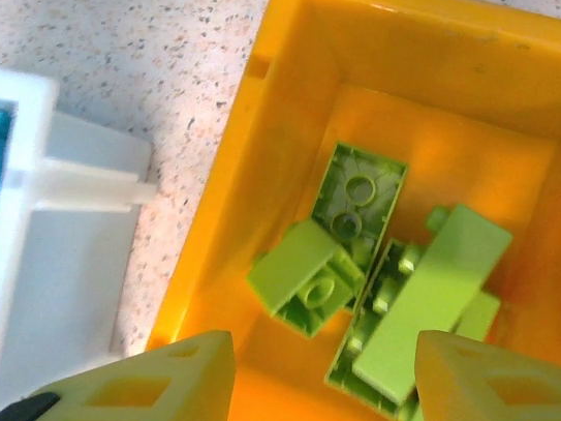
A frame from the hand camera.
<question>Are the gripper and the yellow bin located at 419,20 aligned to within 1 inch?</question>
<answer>nope</answer>
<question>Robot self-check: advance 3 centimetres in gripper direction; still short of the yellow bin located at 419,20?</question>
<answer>yep</answer>
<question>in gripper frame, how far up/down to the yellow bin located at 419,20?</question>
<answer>up 6.7 centimetres</answer>
